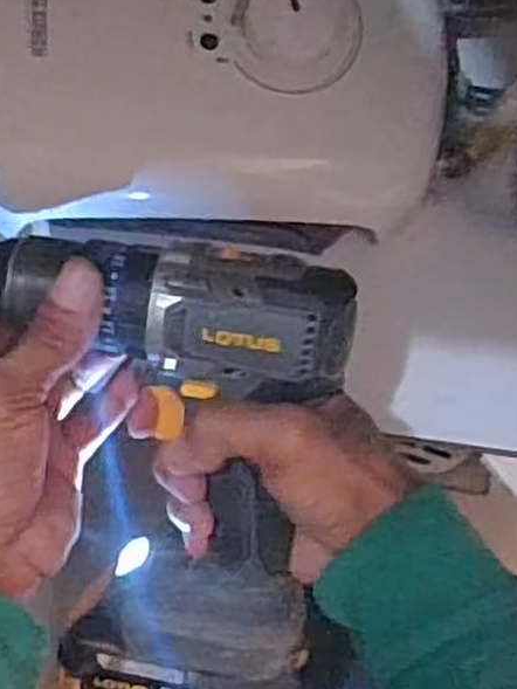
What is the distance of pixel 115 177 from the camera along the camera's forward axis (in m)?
0.449

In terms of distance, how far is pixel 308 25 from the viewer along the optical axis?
1.449ft

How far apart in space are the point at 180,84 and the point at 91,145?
0.051 metres

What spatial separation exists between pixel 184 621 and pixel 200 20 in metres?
0.282

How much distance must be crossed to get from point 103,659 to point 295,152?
0.844 feet

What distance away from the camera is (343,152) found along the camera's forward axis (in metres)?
0.462

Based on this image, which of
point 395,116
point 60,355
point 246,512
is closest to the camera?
point 60,355

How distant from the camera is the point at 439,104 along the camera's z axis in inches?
18.78

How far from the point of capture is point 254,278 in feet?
1.254

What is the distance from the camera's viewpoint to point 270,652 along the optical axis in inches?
16.88

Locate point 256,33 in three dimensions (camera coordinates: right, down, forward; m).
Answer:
(-0.001, -0.146, 0.441)

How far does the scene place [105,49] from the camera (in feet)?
1.434

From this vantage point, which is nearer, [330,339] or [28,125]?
[330,339]

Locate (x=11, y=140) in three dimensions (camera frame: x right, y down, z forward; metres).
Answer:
(-0.118, -0.097, 0.437)

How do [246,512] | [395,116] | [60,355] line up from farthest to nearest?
[395,116], [246,512], [60,355]

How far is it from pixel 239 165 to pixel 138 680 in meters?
0.250

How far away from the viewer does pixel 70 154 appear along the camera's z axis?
443 millimetres

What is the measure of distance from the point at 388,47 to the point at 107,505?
1.135 ft

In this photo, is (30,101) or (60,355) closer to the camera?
(60,355)

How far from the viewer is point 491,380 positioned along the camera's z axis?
1.721ft

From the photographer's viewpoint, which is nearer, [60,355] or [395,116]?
[60,355]

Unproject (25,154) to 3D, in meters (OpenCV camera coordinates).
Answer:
(-0.112, -0.091, 0.440)

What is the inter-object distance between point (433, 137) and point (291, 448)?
0.194m
